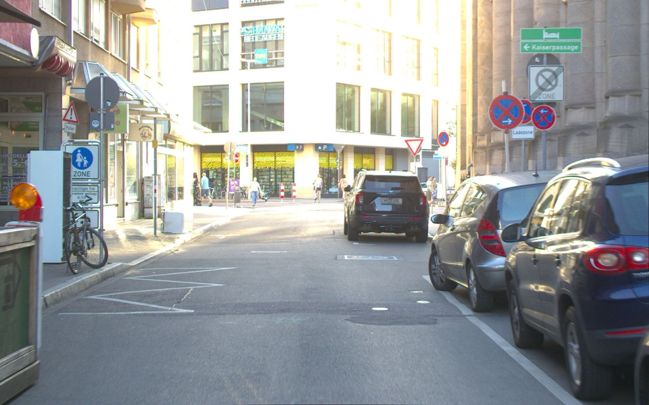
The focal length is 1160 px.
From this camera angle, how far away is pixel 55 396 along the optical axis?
27.4 feet

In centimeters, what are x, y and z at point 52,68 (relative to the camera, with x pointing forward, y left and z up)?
(2540, 591, 284)

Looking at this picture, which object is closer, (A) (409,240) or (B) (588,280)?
(B) (588,280)

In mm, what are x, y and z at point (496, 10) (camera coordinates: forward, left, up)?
(37052, -5570, 5986)

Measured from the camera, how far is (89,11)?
3018cm

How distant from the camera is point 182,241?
1102 inches

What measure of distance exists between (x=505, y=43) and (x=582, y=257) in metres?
26.7

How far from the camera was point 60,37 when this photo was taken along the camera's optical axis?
82.1ft

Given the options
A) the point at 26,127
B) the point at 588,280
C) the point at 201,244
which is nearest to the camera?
the point at 588,280

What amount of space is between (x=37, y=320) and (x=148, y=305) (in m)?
5.58

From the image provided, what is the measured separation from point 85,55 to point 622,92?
12.7 metres

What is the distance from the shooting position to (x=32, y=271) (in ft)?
27.9

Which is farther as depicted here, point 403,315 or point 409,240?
point 409,240

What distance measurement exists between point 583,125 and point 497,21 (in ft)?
46.0

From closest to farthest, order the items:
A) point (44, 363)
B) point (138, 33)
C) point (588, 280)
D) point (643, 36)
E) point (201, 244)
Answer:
point (588, 280), point (44, 363), point (643, 36), point (201, 244), point (138, 33)

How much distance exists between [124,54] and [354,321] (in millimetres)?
23860

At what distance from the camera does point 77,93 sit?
27.9 metres

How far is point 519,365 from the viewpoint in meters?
9.76

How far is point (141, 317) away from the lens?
1306cm

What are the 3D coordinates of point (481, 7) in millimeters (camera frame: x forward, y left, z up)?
(37883, -5191, 6219)

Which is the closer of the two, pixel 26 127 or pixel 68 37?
pixel 68 37

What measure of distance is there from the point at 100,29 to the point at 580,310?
24.7 m

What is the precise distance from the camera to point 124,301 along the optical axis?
47.9 feet
